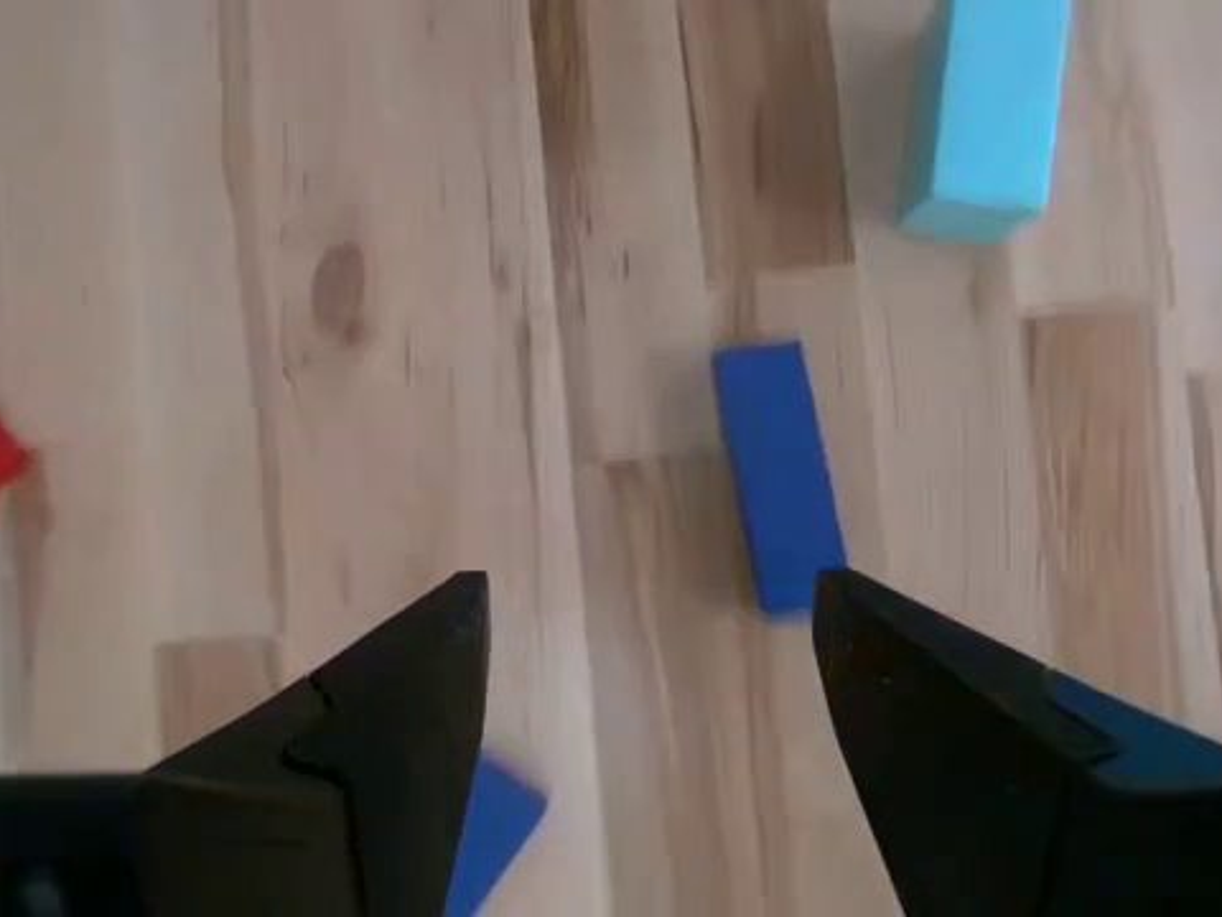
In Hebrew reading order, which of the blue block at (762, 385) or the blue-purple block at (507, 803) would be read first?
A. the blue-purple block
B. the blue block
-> B.
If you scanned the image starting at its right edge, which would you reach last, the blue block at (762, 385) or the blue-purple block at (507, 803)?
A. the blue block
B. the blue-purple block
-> B.
